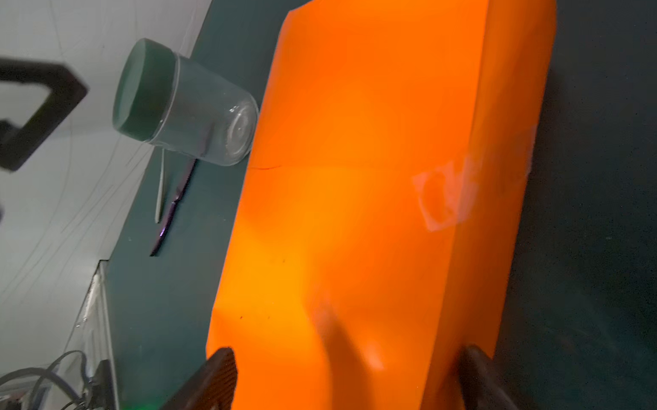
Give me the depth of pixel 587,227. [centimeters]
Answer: 12.9 centimetres.
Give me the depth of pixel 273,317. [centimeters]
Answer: 12.8 centimetres.
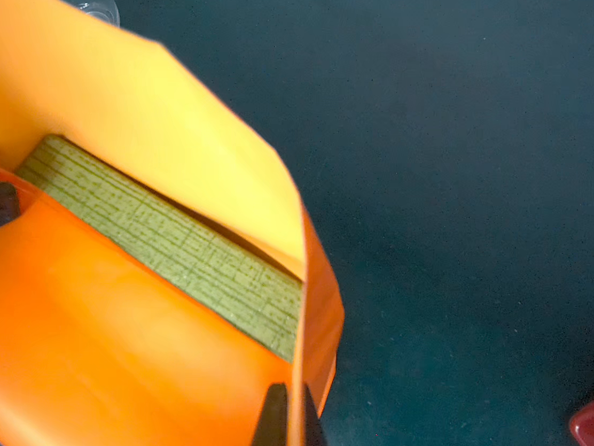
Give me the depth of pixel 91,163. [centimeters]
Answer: 13.8 centimetres.
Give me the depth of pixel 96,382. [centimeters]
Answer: 11.6 centimetres.
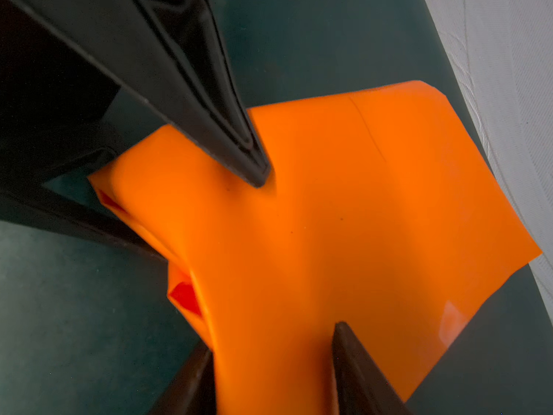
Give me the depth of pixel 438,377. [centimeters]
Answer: 22.9 centimetres.
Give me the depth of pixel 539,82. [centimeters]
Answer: 30.7 centimetres.
